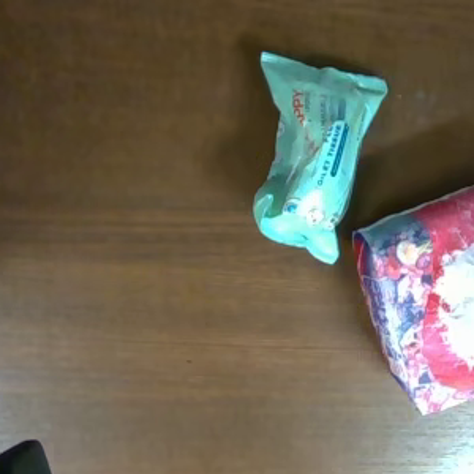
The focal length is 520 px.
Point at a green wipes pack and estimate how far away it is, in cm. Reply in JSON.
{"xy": [326, 97], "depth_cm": 31.3}
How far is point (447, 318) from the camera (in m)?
0.329
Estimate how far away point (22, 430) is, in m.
0.364
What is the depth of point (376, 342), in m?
0.387
